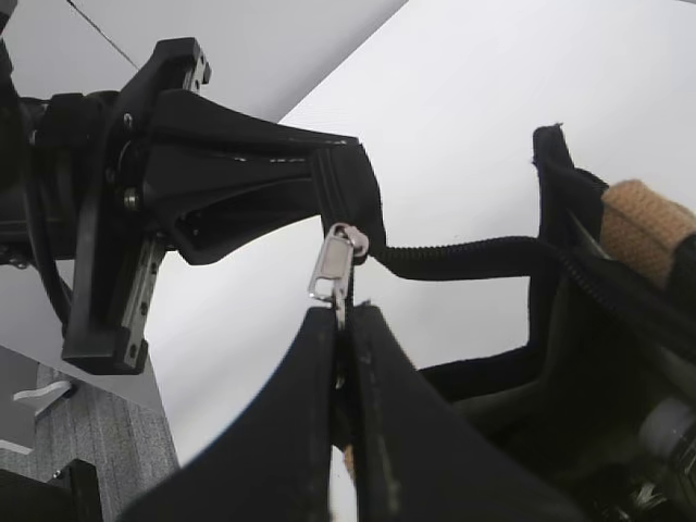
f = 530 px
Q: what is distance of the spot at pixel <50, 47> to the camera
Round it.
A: Somewhere near 61 cm.
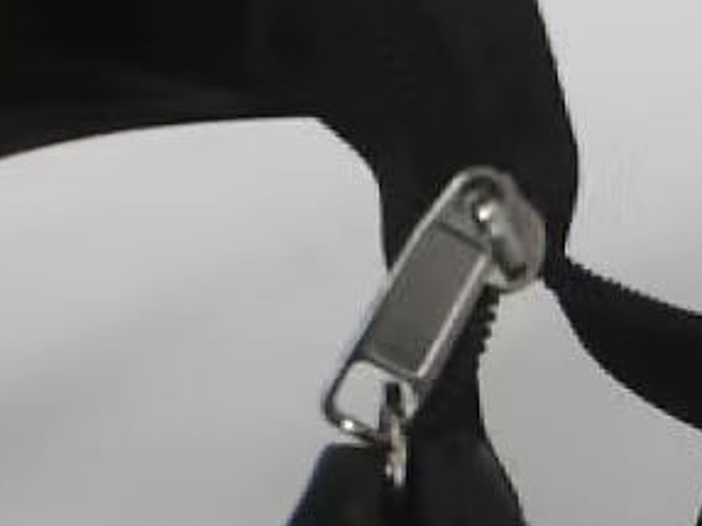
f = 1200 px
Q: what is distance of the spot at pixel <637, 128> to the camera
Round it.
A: Somewhere near 44 cm.
